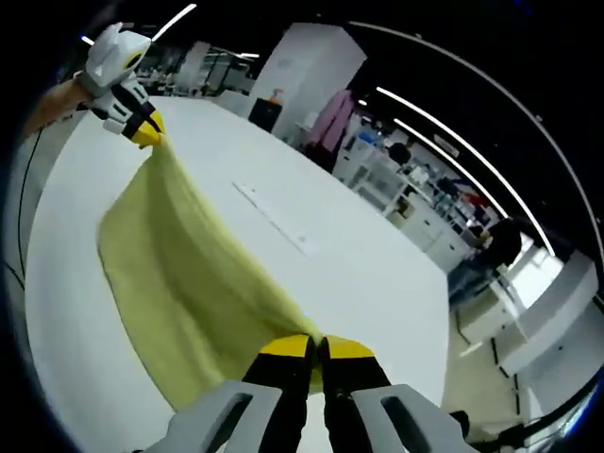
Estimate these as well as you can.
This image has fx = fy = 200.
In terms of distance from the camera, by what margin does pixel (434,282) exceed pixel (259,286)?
53.4cm.
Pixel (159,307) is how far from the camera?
15.9cm.
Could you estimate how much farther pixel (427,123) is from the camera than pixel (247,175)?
353.6cm.
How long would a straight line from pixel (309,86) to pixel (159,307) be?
312.8cm.
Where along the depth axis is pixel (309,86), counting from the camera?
223.9cm.
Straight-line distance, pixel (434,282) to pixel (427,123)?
553.2cm.
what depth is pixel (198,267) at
15.1cm.
